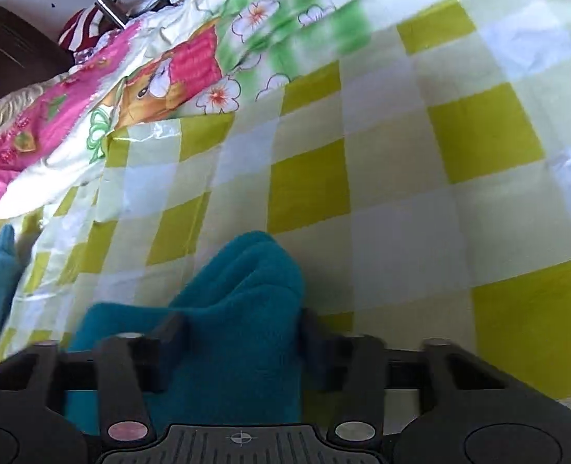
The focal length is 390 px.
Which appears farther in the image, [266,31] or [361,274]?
[266,31]

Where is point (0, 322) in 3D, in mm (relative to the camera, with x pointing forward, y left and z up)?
(410, 380, -126)

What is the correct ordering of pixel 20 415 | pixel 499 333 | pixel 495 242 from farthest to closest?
pixel 495 242
pixel 499 333
pixel 20 415

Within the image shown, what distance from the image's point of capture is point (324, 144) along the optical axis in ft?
0.822

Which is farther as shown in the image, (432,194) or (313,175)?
(313,175)

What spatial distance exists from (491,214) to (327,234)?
0.089 metres

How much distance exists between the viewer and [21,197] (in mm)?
544

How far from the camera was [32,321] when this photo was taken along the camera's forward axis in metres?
0.353

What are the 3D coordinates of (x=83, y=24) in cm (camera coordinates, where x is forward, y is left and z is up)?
(122.8, 78.4, 83.1)

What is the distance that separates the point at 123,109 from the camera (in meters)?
0.486

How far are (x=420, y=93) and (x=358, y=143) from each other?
5.3 centimetres

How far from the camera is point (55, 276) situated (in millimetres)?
390

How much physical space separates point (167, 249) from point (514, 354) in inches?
9.56

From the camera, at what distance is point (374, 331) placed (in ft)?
0.556

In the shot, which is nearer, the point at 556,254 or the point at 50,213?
the point at 556,254

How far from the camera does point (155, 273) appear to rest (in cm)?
27.8

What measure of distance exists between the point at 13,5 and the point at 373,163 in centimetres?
175.7

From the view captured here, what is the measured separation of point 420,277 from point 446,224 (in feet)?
0.097

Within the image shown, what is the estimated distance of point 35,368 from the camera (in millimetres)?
66

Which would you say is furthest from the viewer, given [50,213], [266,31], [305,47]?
[50,213]

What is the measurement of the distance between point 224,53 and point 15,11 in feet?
4.881

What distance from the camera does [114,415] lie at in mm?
58

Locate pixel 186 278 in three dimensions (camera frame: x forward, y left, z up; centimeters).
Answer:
(25.5, 6.7, -3.2)
